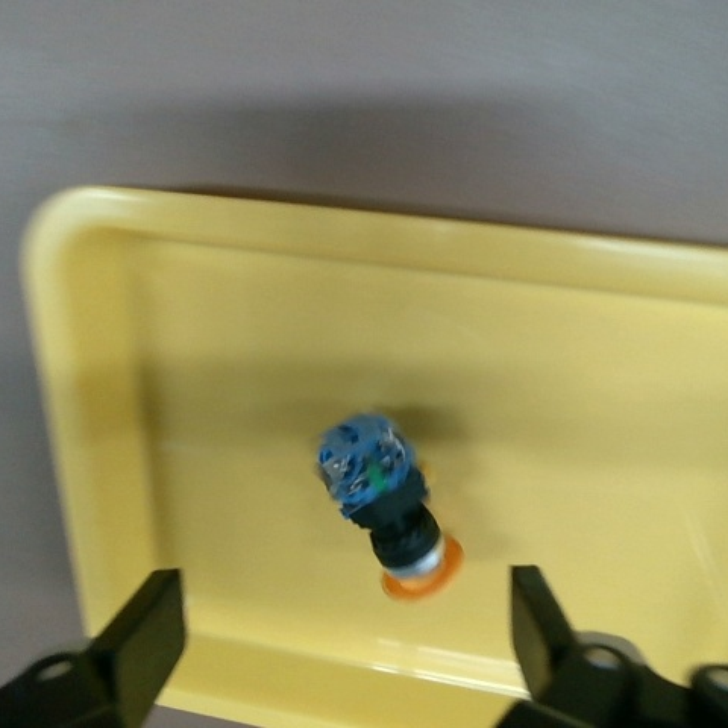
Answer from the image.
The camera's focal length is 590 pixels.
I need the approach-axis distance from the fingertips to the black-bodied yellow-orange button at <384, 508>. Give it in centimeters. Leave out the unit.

5.9

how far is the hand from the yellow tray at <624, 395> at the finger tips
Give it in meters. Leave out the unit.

0.134

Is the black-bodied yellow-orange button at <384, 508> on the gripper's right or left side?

right

